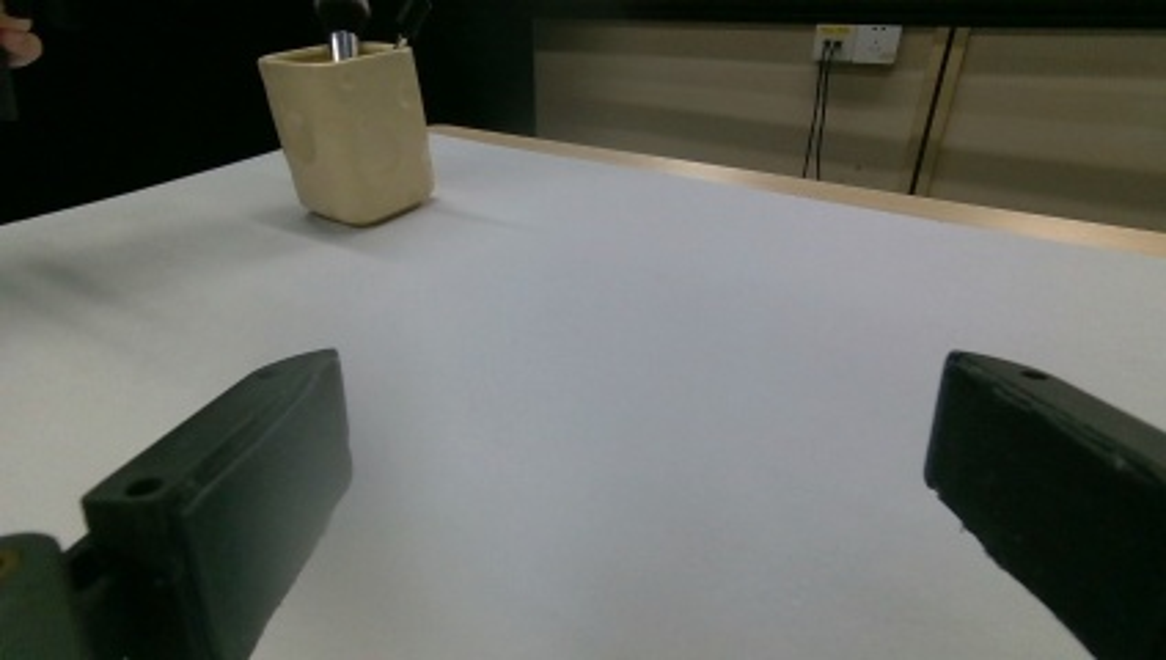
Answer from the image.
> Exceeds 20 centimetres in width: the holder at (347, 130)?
Nope
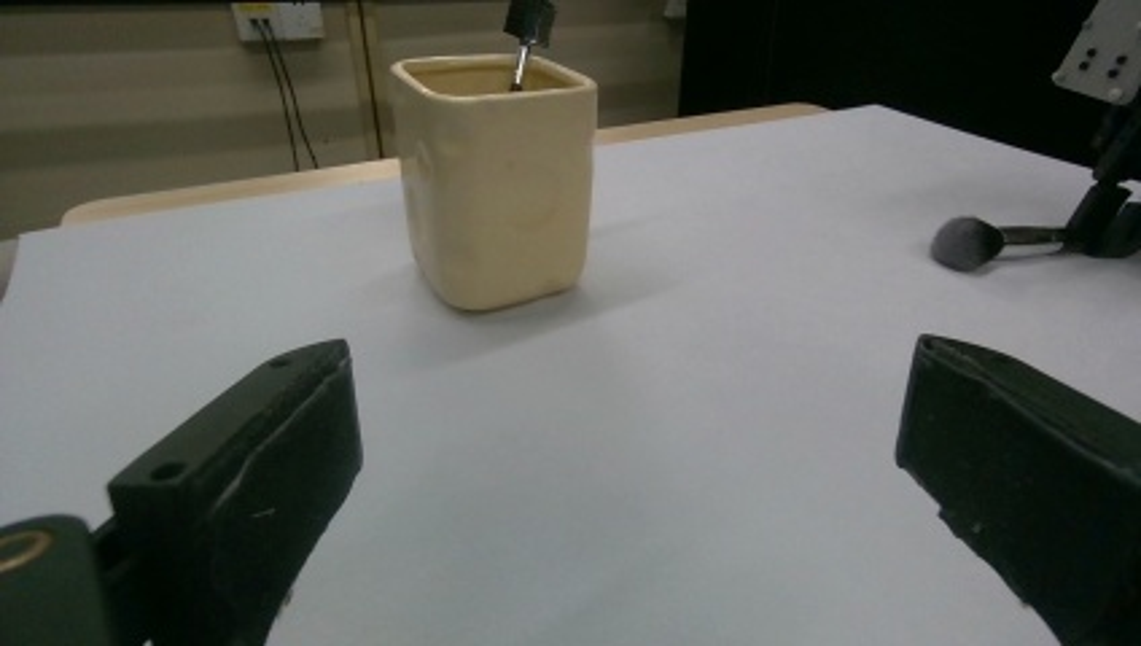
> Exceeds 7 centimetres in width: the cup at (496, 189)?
Yep
